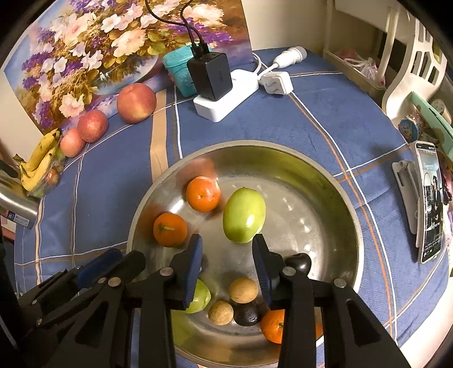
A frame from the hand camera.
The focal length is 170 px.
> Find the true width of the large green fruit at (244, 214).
0.038 metres
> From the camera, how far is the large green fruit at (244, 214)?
0.147 metres
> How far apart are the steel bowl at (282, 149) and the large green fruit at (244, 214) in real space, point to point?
0.081 metres
